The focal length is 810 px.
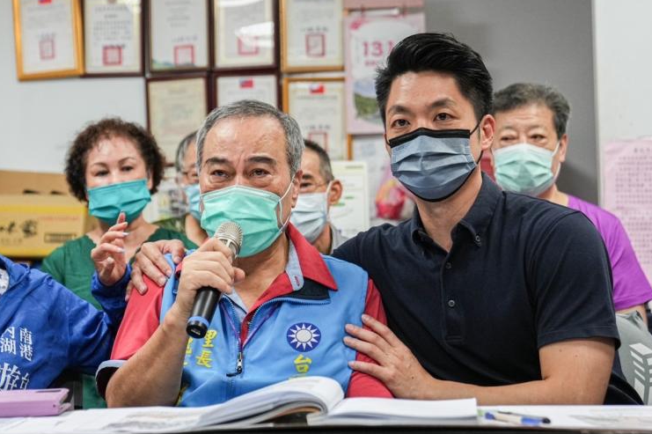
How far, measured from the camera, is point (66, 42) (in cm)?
438

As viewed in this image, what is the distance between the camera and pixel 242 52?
4.35 meters

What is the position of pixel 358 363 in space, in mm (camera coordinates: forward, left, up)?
(1618, -64, -289)

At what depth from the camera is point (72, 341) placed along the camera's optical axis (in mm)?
1924

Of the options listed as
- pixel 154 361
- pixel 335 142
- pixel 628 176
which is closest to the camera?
pixel 154 361

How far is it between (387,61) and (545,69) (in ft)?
9.16

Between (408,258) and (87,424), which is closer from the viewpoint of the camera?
(87,424)

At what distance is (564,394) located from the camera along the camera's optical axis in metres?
1.54

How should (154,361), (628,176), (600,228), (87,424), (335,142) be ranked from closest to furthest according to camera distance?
(87,424)
(154,361)
(600,228)
(628,176)
(335,142)

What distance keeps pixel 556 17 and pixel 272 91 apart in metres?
1.60

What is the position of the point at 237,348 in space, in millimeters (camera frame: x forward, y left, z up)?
(1656, 182, -268)

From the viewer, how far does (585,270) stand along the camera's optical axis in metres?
1.63

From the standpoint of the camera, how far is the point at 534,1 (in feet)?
14.6

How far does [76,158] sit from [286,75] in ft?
5.71

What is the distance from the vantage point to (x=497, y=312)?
5.57 feet

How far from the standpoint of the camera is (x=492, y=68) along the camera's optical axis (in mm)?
4429

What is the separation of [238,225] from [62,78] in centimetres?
316

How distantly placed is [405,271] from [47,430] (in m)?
0.94

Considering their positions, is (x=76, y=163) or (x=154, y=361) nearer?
(x=154, y=361)

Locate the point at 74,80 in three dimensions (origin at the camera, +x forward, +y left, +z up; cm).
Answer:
(442, 139, 75)

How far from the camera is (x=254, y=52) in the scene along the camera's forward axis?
4341mm

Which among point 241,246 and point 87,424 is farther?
point 241,246

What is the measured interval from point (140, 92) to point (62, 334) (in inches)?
106
